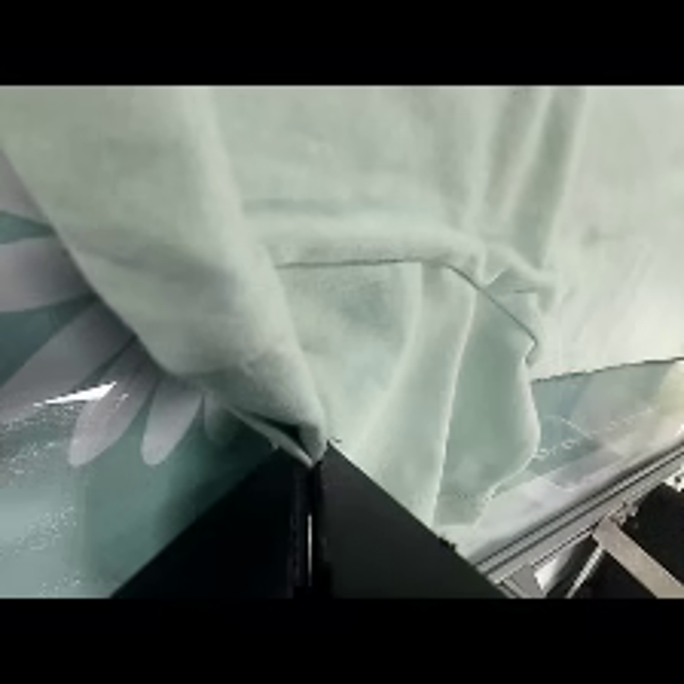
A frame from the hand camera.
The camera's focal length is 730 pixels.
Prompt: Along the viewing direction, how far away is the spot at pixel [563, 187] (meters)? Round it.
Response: 0.24 m

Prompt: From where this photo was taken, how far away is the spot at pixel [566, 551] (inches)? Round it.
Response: 20 in

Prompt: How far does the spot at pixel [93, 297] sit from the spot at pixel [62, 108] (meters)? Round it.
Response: 0.04 m

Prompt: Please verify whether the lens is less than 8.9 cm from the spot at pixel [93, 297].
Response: No

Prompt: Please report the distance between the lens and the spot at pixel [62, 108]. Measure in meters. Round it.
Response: 0.11 m

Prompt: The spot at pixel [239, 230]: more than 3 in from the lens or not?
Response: Yes

